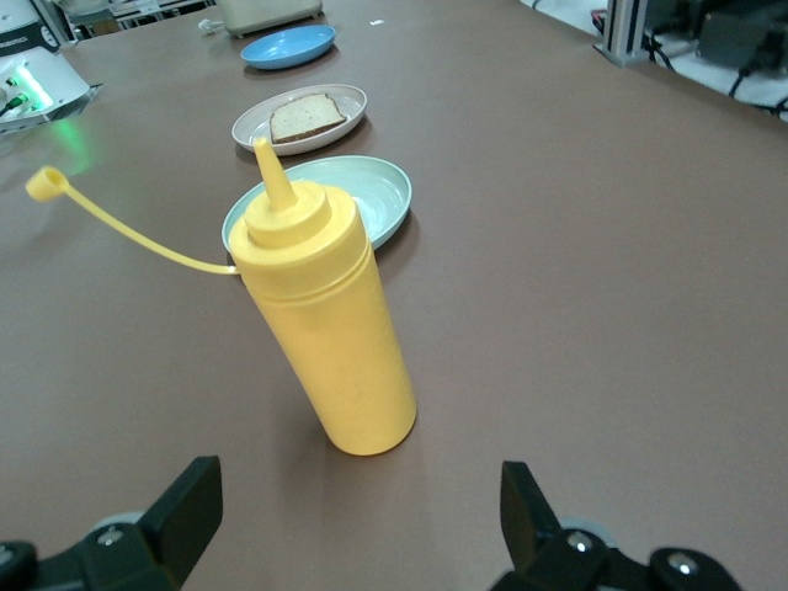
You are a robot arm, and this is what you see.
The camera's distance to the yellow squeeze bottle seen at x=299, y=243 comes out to 19.7 cm.
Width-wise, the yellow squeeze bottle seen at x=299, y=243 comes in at 5.6 cm.
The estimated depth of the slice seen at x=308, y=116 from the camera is 68.9 cm.
